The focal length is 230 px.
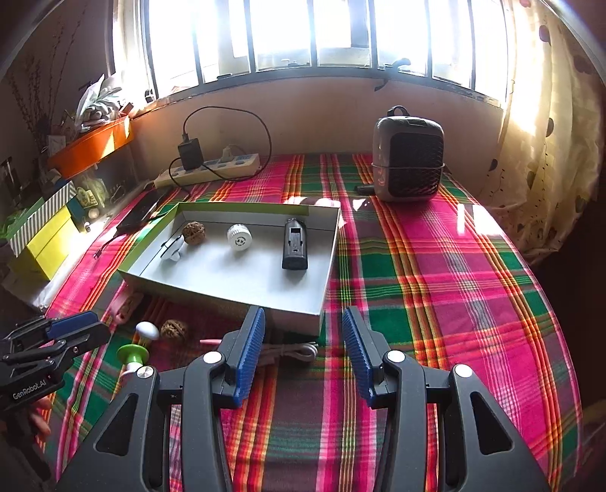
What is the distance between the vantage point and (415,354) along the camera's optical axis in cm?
16.5

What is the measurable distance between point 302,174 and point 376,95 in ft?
0.872

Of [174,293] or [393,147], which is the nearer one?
[174,293]

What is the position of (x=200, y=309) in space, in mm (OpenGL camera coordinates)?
(-97, -53, -205)

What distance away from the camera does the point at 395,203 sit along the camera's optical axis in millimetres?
340

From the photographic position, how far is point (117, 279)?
25.5 cm

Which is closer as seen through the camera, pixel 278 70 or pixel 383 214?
pixel 383 214

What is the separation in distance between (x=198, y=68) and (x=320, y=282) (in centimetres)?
57.8

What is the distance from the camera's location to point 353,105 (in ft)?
1.461

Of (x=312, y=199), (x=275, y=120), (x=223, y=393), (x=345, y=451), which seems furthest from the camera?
(x=275, y=120)

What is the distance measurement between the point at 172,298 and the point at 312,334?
14.5cm

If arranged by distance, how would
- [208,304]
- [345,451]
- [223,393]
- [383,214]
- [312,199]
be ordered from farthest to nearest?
1. [312,199]
2. [383,214]
3. [208,304]
4. [345,451]
5. [223,393]

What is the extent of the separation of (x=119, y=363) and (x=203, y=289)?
130 mm

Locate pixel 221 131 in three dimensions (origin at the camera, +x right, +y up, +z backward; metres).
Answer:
(-0.199, 0.305, -0.500)

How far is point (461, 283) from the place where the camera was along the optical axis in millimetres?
212

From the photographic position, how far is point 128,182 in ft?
1.649

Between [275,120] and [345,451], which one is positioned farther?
[275,120]

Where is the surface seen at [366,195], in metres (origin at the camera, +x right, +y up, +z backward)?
(0.106, 0.096, -0.363)

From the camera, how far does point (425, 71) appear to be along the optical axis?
372 mm

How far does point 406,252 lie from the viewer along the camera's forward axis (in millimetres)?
255

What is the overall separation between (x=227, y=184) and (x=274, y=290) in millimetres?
298

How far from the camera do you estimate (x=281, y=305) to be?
8.41 inches

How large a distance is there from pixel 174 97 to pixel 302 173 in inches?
16.18
